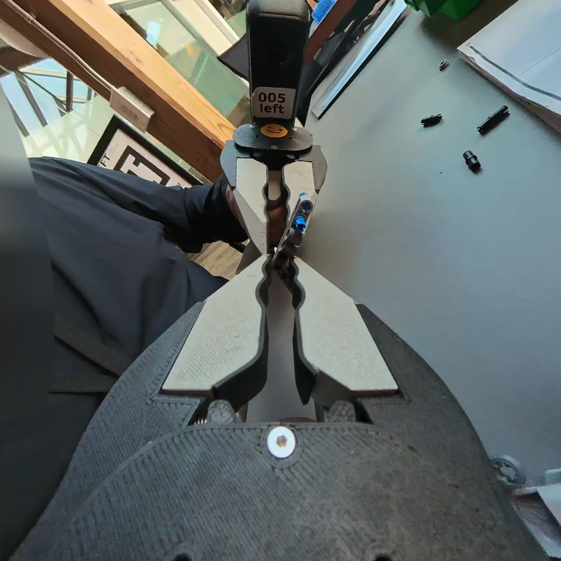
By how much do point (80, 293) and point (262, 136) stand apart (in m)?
0.239

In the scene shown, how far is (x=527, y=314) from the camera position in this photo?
0.316ft

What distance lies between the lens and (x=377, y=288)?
159 millimetres

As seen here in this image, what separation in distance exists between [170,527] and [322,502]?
0.085 feet

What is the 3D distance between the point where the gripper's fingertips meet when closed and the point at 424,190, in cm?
11.8

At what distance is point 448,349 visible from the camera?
111 mm

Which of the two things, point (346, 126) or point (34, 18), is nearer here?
point (346, 126)

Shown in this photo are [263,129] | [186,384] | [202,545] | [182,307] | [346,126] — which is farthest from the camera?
[346,126]

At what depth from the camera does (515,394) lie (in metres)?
0.088

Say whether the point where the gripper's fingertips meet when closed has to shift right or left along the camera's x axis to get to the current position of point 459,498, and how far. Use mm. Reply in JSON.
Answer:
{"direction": "right", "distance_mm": 33}

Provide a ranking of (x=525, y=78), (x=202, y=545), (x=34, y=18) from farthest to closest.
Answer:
1. (x=34, y=18)
2. (x=525, y=78)
3. (x=202, y=545)

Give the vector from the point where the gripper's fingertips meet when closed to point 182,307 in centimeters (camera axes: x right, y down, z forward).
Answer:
(-12.3, 4.8, 14.4)

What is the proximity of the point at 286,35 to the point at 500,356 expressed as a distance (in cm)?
23.1

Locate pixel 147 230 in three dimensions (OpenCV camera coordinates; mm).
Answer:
(-187, -70, 331)

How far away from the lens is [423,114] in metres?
0.216

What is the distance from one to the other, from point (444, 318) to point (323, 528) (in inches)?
4.42

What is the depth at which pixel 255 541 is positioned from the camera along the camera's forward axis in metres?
0.038

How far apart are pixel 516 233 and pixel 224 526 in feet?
0.516

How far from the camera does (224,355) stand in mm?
73

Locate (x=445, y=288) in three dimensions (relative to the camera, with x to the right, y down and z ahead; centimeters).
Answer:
(8.8, 0.4, 12.6)

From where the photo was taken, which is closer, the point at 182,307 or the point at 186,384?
the point at 186,384

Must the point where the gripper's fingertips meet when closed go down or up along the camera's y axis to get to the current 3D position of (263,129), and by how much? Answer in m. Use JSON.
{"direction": "up", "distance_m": 0.129}

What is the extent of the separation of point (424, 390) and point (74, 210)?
37.6cm

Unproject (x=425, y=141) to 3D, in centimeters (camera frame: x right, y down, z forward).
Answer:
(12.1, -11.6, 19.6)

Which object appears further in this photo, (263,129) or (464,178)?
(263,129)

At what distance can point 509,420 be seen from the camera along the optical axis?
0.086 meters

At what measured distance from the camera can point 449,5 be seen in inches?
9.54
